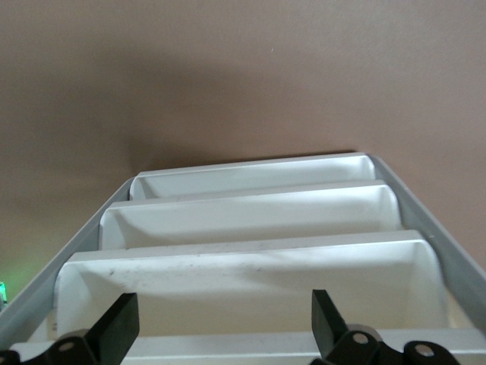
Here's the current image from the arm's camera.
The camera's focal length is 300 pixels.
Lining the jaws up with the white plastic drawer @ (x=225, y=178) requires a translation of 0.012 metres left and 0.056 metres up.
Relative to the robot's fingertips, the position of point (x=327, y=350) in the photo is lower.
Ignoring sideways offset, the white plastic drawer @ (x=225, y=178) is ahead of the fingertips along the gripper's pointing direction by 0.164 metres.
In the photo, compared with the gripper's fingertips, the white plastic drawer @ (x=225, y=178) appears higher.
